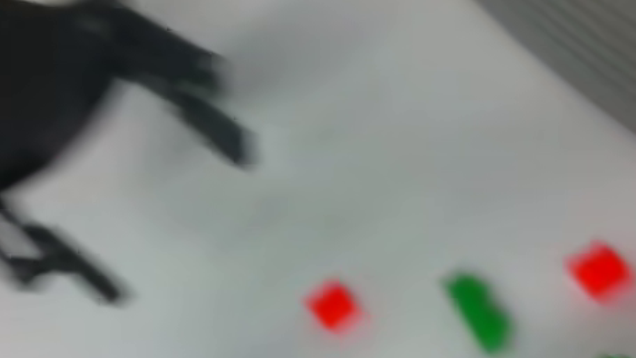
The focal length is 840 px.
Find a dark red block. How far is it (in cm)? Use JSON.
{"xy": [601, 272], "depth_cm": 31.2}
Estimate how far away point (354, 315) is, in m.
0.35
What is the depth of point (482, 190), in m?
0.35
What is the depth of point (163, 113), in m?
0.45
